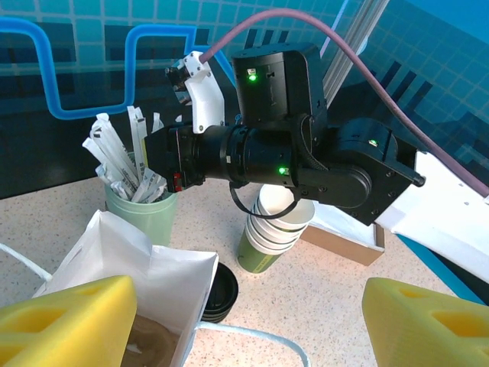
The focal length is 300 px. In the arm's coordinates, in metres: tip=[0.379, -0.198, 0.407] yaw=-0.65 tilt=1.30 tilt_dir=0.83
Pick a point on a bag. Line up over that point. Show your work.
Bag: pixel (130, 259)
Where the gripper would land: below the picture
Gap right in the picture ≈ -0.058 m
Gap up in the picture ≈ 0.096 m
Picture right, in the arm's axes = (cos(yaw), sin(yaw)) = (cos(-0.65), sin(-0.65)) = (0.796, -0.605)
Picture up, in the arm's axes = (-sin(yaw), cos(yaw)) = (0.605, 0.796)
Move = gap right × picture right + gap up × picture up = -0.058 × (0.796, -0.605) + 0.096 × (0.605, 0.796) = (0.012, 0.112) m
Target = tip + move = (0.379, -0.198) + (0.012, 0.112) = (0.391, -0.086) m
Distance to move = √(0.012² + 0.112²) = 0.113 m
Already lined up (within 0.02 m)? 0.113 ≥ 0.02, so no
